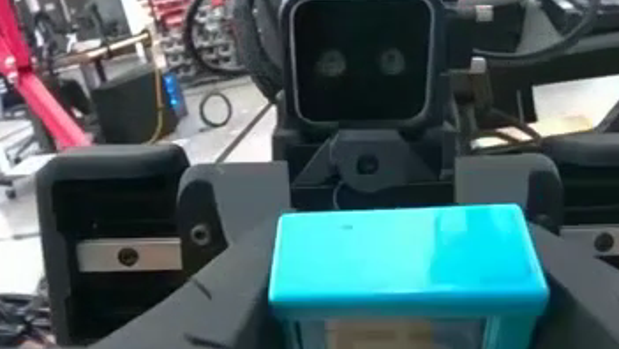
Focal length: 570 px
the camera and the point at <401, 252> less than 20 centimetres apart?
Yes

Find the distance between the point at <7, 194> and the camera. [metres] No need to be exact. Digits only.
4.20

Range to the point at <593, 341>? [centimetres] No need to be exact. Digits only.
7

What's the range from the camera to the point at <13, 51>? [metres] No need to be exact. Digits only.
0.49

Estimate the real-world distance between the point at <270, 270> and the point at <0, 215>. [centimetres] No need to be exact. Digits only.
421

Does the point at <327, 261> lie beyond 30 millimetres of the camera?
Yes

